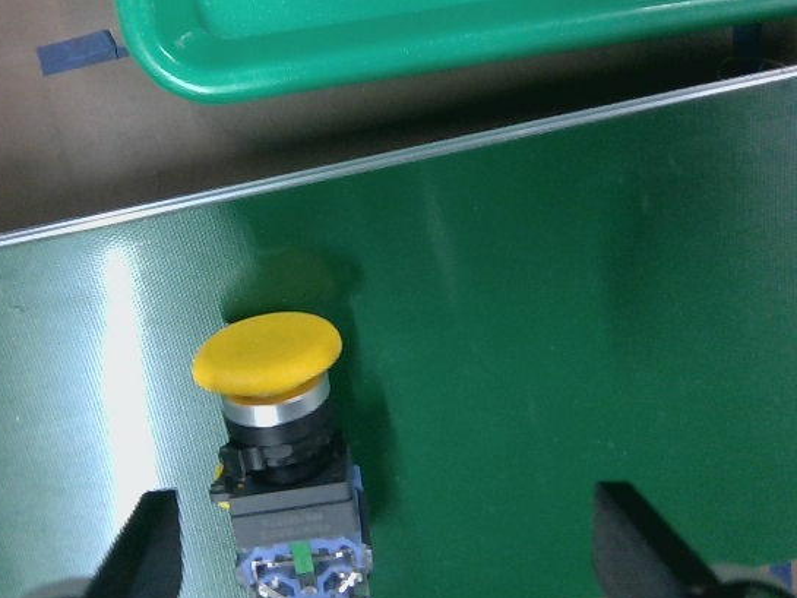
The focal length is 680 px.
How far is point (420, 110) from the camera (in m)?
0.247
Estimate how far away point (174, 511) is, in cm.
14.0
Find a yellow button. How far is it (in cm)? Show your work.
Pixel: (268, 354)
Edges: (193, 368), (341, 343)
Apparent span = √((341 - 193)² + (368 - 343)²) = 150 px
Actual span ≈ 3.8 cm
Depth = focal length · actual span / apparent span = 680 · 3.8 / 150 = 17.2 cm
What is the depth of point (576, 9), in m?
0.221
